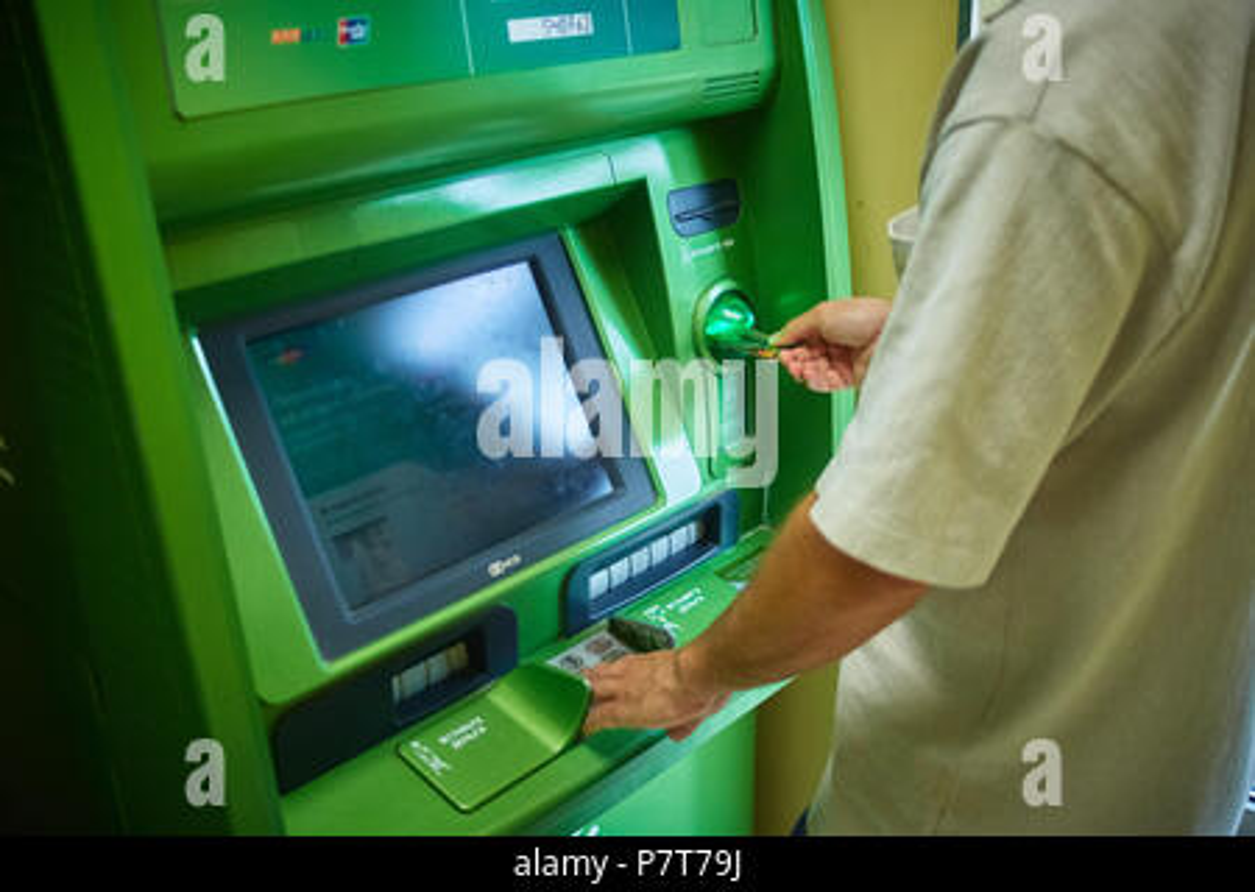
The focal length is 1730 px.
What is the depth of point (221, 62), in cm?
130.8
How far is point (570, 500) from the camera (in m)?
1.68
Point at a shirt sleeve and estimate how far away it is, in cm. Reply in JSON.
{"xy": [985, 352], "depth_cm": 112.5}
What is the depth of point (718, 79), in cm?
168.7
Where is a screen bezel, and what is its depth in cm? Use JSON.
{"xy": [288, 491], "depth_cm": 147.8}
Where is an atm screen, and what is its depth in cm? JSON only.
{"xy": [425, 439], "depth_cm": 158.6}
